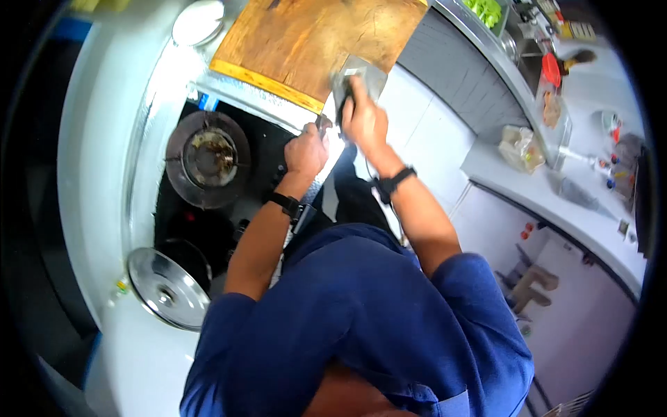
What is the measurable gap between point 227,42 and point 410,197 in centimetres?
55.4

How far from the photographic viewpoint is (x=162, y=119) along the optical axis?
44.4 centimetres

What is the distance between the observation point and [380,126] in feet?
1.302

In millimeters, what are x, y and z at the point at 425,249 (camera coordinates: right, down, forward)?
(182, 83, 360)

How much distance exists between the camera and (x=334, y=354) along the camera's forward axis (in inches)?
6.61

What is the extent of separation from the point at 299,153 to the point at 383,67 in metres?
0.298

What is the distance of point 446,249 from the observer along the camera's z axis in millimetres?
348

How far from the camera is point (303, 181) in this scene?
44.2 cm

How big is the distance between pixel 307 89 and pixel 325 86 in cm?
4.3

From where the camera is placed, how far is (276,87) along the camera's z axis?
425mm

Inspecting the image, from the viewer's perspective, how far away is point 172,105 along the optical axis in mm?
433

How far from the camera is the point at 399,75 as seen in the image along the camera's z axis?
121.1cm

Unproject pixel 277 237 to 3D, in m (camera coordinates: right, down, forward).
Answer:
(-0.093, 0.061, 0.383)

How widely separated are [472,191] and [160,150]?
2090 millimetres

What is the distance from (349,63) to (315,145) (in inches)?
8.70

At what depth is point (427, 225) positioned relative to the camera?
1.176ft

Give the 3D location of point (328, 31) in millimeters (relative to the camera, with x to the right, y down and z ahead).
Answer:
(2, -413, 386)

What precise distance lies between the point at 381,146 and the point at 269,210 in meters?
0.250
